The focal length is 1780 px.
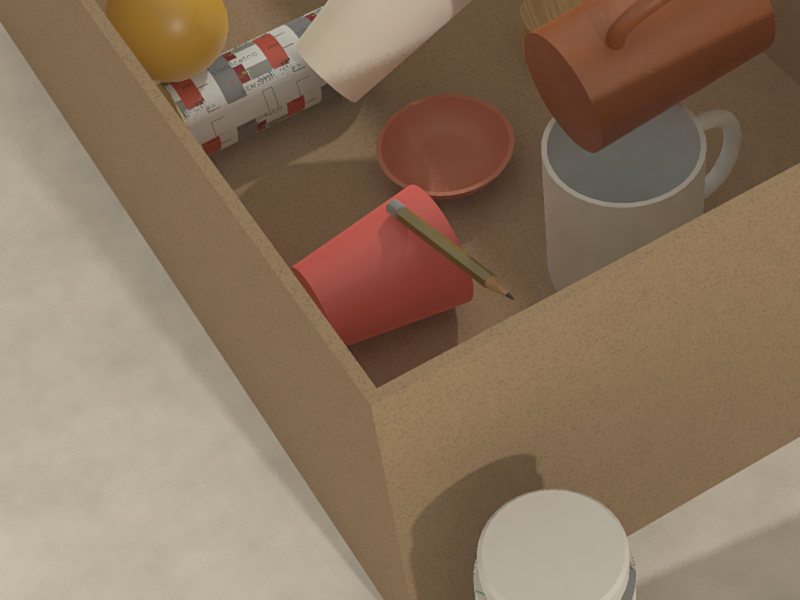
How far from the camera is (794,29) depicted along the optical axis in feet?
3.533

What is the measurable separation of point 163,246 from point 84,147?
0.141m

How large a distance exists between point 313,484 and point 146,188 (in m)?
0.189

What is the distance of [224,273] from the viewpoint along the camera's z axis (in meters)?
0.885

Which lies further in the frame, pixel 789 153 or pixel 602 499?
pixel 789 153

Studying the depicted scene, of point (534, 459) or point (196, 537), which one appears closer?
point (534, 459)

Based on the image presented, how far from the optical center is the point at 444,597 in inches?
33.98

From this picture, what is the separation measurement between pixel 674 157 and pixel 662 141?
0.038ft

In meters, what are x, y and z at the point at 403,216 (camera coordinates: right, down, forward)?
(0.002, -0.045, 0.963)

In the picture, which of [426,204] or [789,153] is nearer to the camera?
[426,204]

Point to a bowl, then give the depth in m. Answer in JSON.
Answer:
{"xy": [445, 145], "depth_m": 1.096}

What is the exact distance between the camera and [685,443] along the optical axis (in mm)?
886

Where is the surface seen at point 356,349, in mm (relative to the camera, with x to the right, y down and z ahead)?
(-25, 28, 1011)

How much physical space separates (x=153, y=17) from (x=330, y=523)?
1.030ft

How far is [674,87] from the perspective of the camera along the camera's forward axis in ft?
3.033

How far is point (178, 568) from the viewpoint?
36.92 inches

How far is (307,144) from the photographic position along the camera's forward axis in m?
1.114

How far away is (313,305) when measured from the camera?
0.755 m
